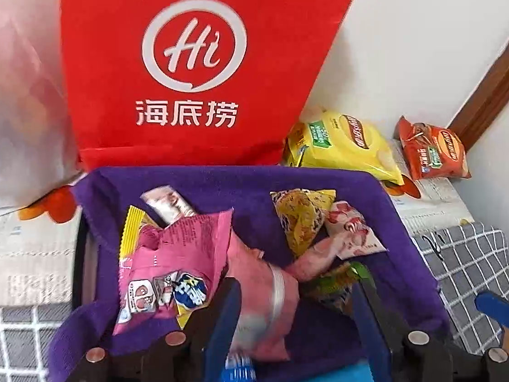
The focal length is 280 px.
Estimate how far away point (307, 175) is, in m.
0.314
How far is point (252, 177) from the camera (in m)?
0.289
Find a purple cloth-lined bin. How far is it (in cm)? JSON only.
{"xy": [322, 342], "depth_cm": 22.9}
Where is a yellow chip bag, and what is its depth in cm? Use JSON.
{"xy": [302, 210], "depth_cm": 25.7}
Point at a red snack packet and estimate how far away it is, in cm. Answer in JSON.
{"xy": [434, 150], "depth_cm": 46.1}
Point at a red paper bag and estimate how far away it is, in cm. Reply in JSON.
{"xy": [201, 23], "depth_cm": 16.4}
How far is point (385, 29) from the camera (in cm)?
32.4
